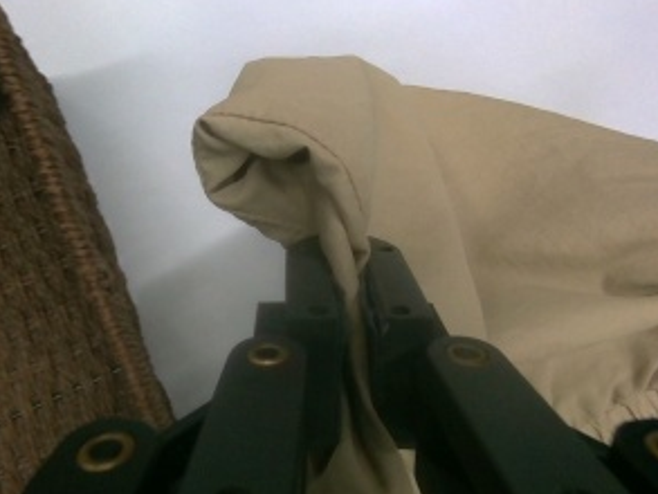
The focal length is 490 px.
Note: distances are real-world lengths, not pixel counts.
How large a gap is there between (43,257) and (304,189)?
23.7cm

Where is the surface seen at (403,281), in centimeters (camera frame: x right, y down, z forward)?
(1.4, 0.7, 9.3)

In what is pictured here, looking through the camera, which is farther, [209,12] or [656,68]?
[656,68]

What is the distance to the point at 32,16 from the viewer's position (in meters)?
0.293

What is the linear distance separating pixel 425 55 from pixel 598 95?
159 millimetres

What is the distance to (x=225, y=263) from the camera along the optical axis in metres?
0.317

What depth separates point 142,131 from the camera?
30.8cm

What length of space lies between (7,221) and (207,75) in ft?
0.511

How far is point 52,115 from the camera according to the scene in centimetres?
23.5

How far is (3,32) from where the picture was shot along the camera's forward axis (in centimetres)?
18.2

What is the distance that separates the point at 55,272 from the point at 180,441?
0.261 meters

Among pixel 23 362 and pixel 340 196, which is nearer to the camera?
pixel 340 196

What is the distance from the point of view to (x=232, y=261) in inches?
12.55

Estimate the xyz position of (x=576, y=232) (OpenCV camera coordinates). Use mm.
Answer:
(99, -6, 203)

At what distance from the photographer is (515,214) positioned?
0.661 feet

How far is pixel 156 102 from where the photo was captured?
0.312 meters

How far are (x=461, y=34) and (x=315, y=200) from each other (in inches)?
13.31

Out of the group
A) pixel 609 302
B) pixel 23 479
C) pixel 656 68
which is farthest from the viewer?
pixel 656 68

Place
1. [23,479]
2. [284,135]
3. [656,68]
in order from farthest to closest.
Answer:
[656,68], [23,479], [284,135]

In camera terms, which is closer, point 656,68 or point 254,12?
point 254,12

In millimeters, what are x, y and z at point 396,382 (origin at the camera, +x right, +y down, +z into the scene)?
(11, 23, 83)

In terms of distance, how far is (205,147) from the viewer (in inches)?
4.06

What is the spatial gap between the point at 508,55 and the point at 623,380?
0.893 ft
